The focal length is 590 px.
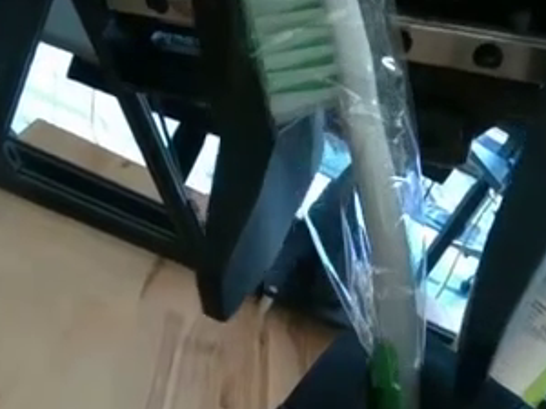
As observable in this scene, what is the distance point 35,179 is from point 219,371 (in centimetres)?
26.4

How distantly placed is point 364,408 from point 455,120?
0.319ft

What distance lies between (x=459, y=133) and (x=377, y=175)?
7.2 cm

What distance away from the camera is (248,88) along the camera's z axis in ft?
0.366

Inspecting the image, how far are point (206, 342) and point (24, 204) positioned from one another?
221 millimetres

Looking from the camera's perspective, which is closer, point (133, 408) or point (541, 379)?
point (133, 408)

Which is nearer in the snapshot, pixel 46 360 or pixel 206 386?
pixel 46 360

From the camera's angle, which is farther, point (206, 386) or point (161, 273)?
point (161, 273)

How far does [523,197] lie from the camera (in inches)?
3.59

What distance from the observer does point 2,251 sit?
0.511m

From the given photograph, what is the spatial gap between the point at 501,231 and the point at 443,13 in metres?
0.067

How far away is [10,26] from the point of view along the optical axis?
0.524m

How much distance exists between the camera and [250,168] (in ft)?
0.342

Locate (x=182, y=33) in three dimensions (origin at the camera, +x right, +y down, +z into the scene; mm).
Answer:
(-24, -47, 170)

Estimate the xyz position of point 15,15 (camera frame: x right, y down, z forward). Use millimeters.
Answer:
(-209, -154, 519)

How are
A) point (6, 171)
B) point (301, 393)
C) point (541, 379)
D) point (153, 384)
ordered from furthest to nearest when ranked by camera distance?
1. point (6, 171)
2. point (541, 379)
3. point (153, 384)
4. point (301, 393)

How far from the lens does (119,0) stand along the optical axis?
0.159 metres

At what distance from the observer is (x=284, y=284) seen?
633 mm

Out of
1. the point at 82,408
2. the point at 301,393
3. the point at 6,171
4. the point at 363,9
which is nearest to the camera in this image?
the point at 301,393

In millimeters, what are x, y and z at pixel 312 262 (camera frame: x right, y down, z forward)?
(44, 64, 639)

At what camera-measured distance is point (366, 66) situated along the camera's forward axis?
0.307 ft

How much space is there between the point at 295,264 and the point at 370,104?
0.555 m

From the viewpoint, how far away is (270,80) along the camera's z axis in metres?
0.099
